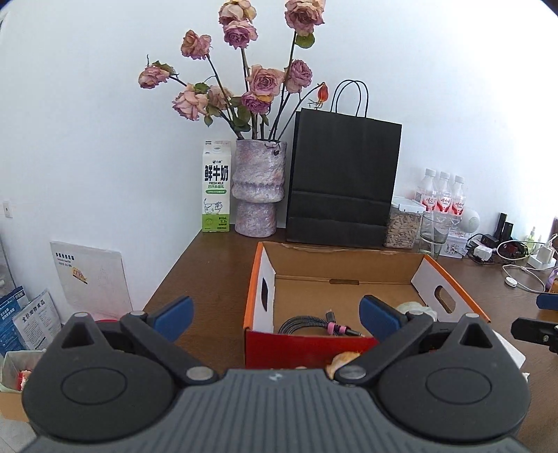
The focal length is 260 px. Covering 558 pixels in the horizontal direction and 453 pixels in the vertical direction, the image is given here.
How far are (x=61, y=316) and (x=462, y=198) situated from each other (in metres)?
1.831

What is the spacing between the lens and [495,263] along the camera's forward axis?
1.984 feet

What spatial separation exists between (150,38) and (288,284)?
0.806 meters

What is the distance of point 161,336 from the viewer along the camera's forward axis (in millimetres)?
77

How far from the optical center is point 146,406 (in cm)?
4.3

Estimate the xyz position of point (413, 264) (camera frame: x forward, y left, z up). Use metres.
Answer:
(0.470, -0.273, -0.063)

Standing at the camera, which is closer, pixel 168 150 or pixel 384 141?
pixel 384 141

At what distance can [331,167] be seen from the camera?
0.598 metres

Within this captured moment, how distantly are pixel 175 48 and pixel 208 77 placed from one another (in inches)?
6.14

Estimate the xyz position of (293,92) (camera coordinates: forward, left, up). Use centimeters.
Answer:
(48.9, -3.4, 29.5)

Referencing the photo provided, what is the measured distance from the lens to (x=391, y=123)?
1.789ft

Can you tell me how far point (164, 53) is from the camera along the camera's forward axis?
582 mm

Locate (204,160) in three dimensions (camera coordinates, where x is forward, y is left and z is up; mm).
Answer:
(603, 177, 178)

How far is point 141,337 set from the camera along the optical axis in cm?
7.4

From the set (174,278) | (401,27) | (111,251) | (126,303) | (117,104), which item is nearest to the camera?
(174,278)

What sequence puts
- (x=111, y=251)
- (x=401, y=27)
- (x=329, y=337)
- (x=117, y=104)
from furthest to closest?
1. (x=111, y=251)
2. (x=117, y=104)
3. (x=401, y=27)
4. (x=329, y=337)

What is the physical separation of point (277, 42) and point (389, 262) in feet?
2.058

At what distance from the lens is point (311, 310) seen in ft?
1.312

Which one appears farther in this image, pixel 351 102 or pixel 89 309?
pixel 89 309

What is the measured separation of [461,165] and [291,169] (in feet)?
1.868

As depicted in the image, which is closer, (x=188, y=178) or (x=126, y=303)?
(x=188, y=178)

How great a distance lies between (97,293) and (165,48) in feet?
3.133

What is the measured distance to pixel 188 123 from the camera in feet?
2.175
